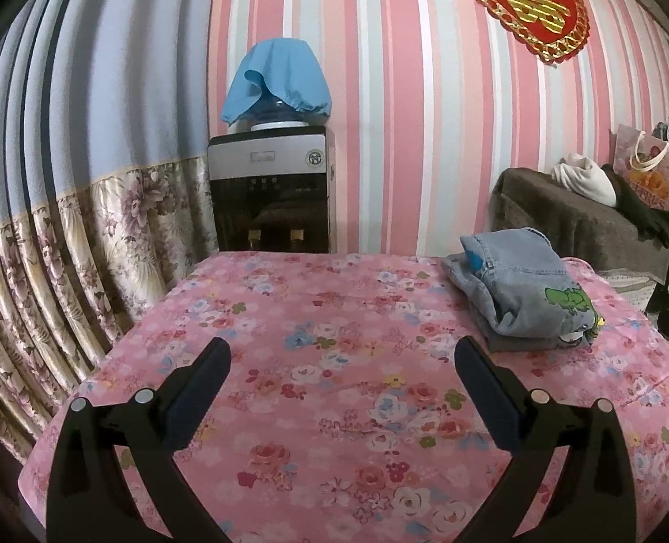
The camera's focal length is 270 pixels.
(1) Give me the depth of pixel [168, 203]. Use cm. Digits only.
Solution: 65.7
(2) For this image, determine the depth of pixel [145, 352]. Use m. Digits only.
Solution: 0.316
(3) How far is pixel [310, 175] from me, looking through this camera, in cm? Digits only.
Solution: 68.4
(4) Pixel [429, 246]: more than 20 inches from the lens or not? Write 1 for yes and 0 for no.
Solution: 1
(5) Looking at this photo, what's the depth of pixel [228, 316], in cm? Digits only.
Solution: 40.6
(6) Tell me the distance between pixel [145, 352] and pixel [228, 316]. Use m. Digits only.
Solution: 0.150
